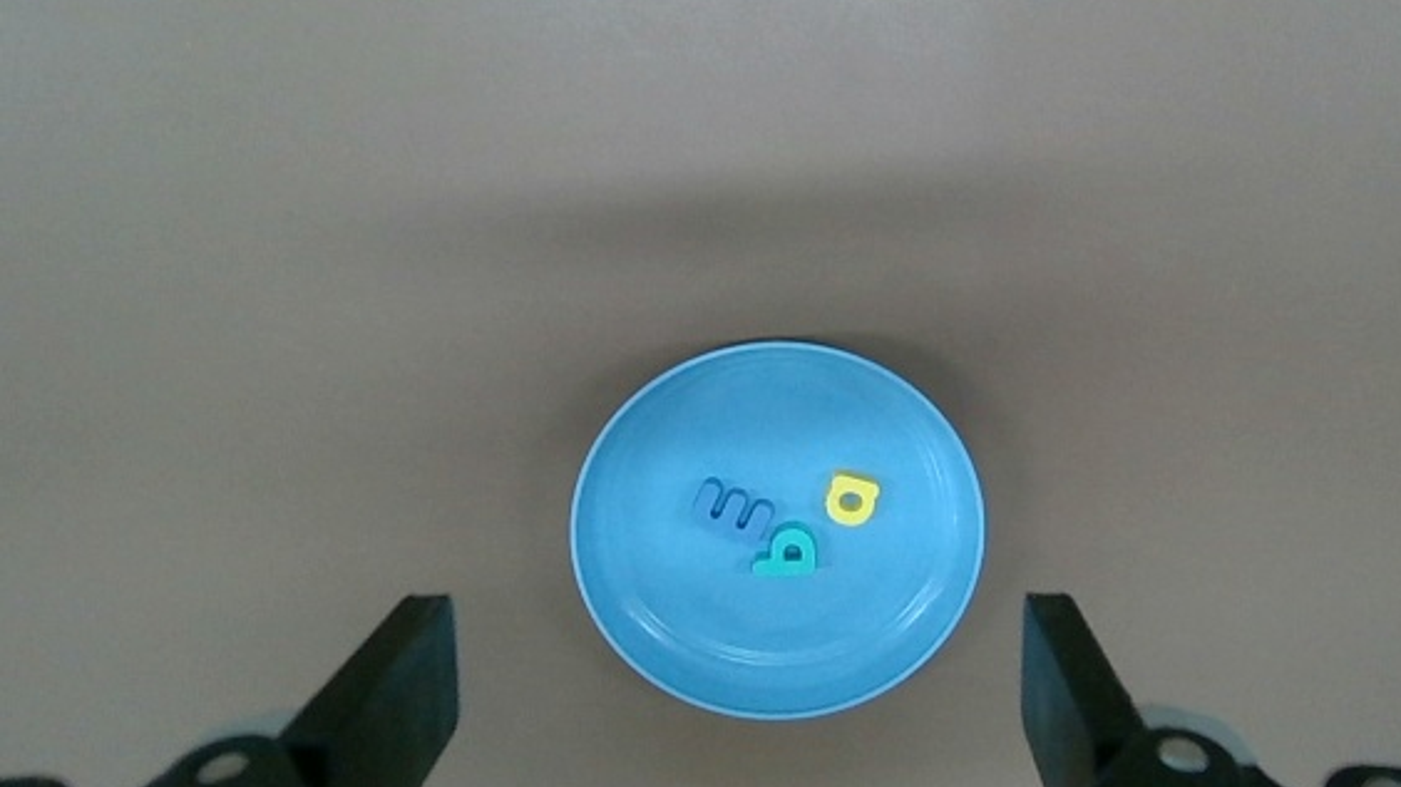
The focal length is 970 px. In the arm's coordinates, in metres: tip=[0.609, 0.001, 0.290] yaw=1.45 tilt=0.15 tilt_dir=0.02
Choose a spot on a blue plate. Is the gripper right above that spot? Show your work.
Blue plate: at (776, 532)
Where the gripper would land: (766, 236)
Gap right in the picture ≈ 0.001 m
Gap up in the picture ≈ -0.146 m
Picture right, in the arm's axes = (cos(yaw), sin(yaw)) = (cos(1.45), sin(1.45)) = (0.121, 0.993)
Picture up, in the arm's axes = (-sin(yaw), cos(yaw)) = (-0.993, 0.121)
Move = gap right × picture right + gap up × picture up = 0.001 × (0.121, 0.993) + (-0.146) × (-0.993, 0.121) = (0.145, -0.017) m
New position = tip + move = (0.609, 0.001) + (0.145, -0.017) = (0.754, -0.016) m
Distance to move = √(0.145² + (-0.017)²) = 0.146 m
Lined up (within 0.02 m)? 0.146 ≥ 0.02, so no
